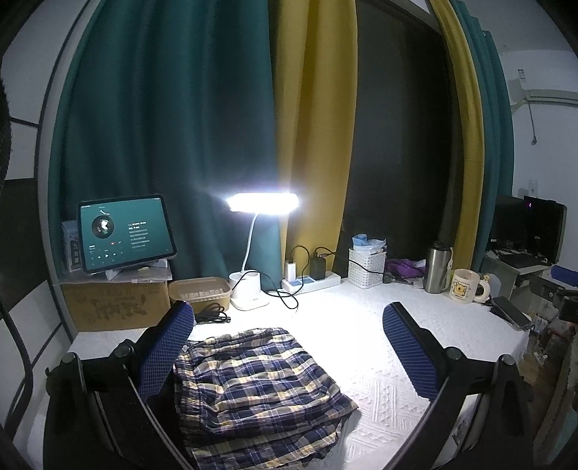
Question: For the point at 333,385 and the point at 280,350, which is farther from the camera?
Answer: The point at 280,350

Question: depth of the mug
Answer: 52.0cm

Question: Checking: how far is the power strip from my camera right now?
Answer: 70.6cm

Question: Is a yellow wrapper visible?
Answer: No

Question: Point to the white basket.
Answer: 367,266

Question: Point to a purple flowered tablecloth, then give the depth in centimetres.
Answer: No purple flowered tablecloth in this image

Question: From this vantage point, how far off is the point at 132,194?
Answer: 48.9cm

